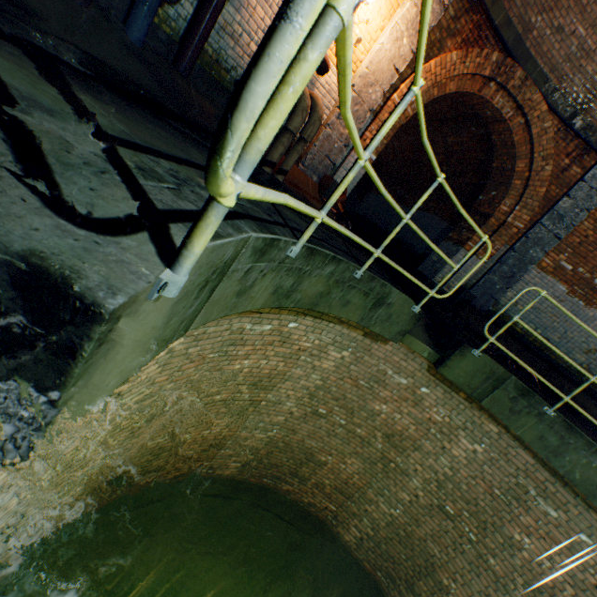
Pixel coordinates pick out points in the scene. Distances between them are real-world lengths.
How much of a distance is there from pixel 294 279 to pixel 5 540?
3.46 meters

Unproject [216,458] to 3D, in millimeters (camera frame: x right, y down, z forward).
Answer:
(-1517, 2965, 5567)

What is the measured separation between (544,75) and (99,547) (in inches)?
498

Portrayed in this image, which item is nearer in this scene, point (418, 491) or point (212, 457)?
point (212, 457)

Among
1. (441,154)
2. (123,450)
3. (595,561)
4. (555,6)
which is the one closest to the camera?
(123,450)

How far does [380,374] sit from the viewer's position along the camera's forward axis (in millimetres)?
5390

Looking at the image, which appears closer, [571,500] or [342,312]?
[342,312]

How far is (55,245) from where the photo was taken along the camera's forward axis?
0.66 metres

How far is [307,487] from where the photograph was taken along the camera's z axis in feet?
21.4

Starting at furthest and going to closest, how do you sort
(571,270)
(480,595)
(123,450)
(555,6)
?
(571,270), (555,6), (480,595), (123,450)

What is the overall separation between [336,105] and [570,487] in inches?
299

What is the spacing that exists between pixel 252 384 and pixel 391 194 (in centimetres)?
1305

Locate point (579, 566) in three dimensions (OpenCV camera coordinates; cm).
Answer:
(432, 412, 462)

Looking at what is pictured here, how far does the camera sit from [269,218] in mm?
2210

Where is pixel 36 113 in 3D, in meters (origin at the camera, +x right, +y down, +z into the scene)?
(-0.87, -0.61, 0.99)

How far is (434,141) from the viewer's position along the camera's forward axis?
11.3 metres

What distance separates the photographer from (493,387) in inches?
195

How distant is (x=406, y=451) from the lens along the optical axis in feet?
19.3

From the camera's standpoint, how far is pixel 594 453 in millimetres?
4504

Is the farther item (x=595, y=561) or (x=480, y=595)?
(x=480, y=595)

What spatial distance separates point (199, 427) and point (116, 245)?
177 inches

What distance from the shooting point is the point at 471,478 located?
550 cm

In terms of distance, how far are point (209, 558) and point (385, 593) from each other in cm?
417
